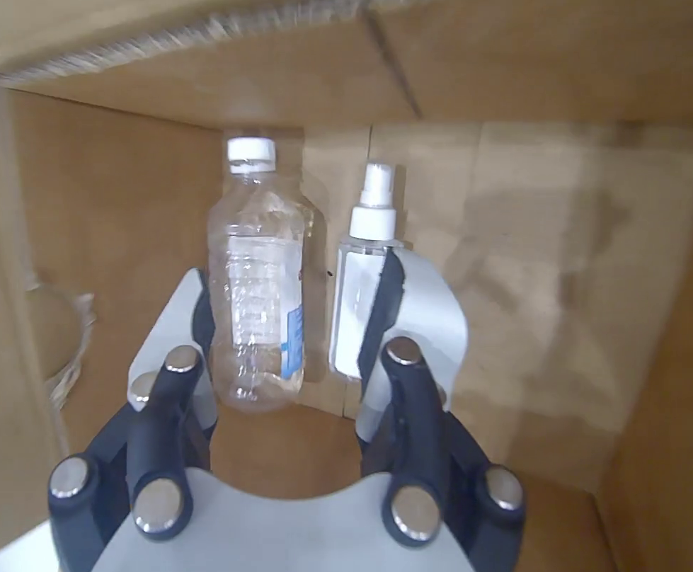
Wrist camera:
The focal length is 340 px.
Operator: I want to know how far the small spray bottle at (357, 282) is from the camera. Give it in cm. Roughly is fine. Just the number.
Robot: 21
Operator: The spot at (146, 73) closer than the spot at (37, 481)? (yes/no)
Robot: Yes
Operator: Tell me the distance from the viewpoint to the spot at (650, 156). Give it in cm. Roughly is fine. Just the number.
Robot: 18
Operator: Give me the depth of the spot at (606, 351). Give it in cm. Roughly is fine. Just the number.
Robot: 21
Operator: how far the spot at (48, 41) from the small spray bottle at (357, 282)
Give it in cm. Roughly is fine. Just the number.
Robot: 17
